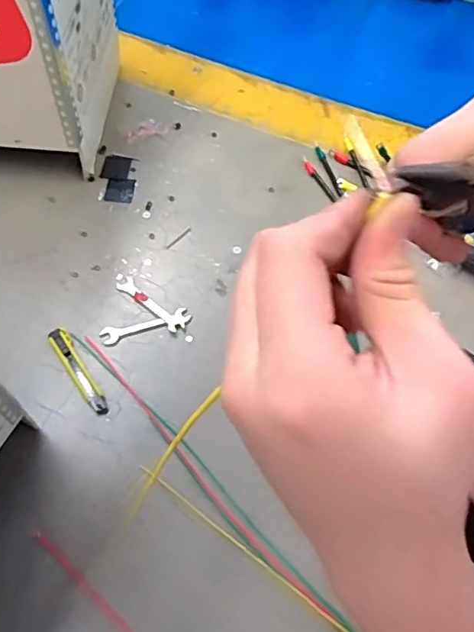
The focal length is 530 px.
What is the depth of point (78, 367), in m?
0.807
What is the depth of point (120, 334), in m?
0.859
